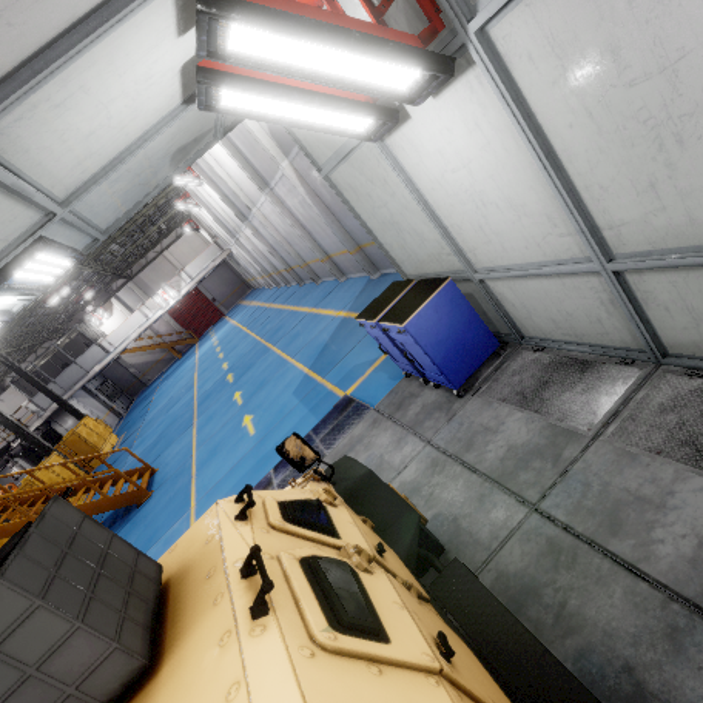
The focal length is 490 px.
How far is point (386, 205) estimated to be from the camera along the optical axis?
20.4 feet

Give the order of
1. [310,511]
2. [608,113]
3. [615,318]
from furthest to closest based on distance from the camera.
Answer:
[615,318] → [608,113] → [310,511]

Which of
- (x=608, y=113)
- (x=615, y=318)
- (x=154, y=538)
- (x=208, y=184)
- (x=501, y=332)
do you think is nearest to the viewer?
(x=608, y=113)

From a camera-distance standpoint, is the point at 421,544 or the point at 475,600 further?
the point at 421,544

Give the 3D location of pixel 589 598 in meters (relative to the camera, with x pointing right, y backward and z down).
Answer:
(1.51, -2.85, 1.57)

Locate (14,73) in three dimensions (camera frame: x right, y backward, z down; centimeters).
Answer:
(-151, -256, -125)

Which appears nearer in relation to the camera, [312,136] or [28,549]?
[28,549]

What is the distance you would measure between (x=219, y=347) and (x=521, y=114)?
30.4 meters

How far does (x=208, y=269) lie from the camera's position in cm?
4105

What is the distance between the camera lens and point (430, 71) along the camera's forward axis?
3.40 m

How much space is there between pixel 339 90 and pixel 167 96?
4.40ft

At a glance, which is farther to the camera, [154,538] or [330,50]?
[154,538]

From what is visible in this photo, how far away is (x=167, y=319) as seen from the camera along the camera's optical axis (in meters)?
51.9

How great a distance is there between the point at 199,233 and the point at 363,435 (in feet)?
161

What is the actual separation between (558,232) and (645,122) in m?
1.28

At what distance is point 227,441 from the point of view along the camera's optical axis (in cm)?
1312

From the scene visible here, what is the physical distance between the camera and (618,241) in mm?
3448

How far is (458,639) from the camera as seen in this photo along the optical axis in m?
2.22

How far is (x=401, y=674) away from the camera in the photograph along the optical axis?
1402mm

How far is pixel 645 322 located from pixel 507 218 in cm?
147

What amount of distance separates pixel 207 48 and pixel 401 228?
10.8 feet

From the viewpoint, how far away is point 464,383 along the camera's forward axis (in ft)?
20.1

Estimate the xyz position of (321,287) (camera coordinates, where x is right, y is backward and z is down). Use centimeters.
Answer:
(-117, -2201, -268)
